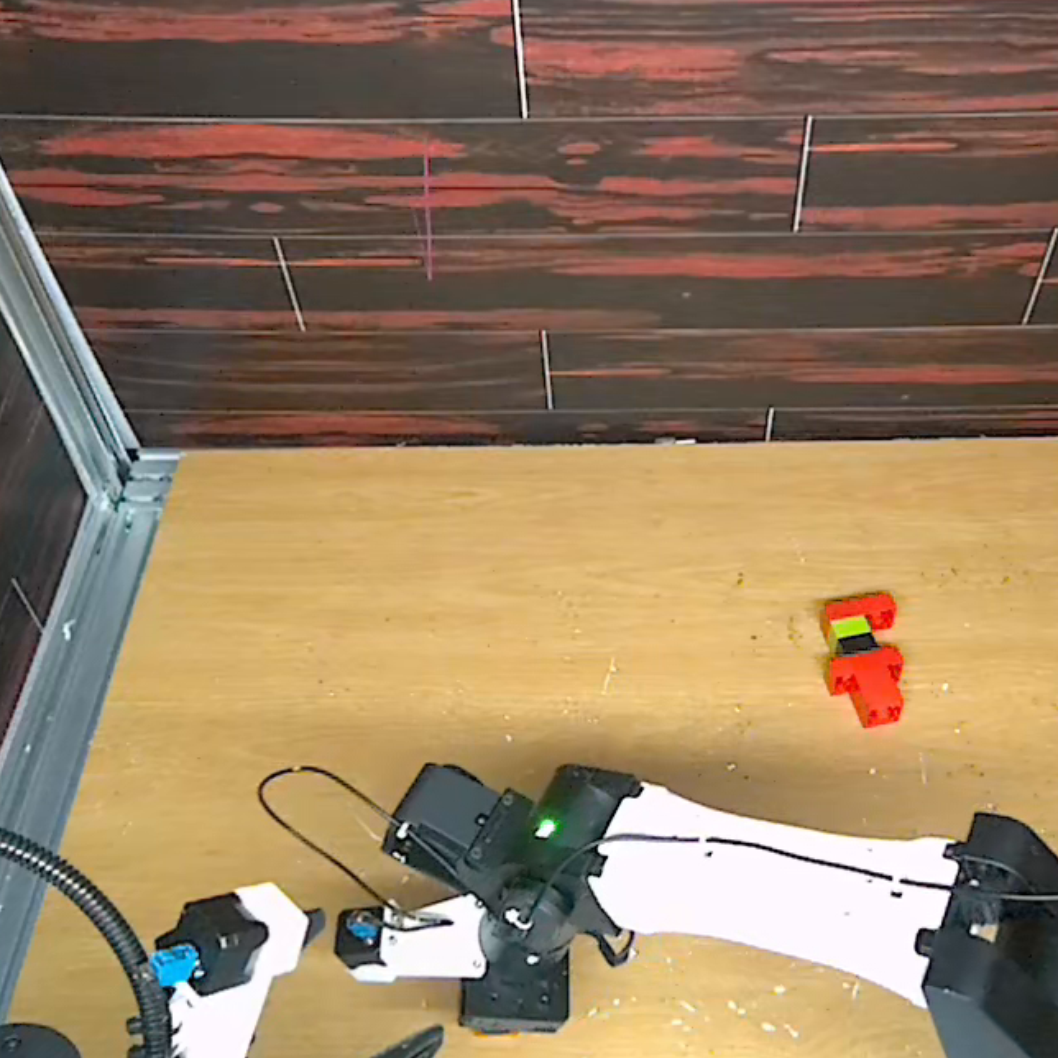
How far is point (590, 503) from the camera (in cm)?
120.2
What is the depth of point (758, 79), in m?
0.93
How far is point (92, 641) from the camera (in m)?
1.12
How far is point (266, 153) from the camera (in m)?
0.99
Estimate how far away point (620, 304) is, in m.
1.10
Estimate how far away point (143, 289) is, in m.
1.09
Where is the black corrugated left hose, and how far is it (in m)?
(48, 874), 0.477 m
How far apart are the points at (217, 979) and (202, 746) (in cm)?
56.2
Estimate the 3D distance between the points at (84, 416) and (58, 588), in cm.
17.1
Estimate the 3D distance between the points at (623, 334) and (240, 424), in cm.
41.0
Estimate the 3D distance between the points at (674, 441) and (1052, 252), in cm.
40.5
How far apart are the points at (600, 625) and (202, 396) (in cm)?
47.9
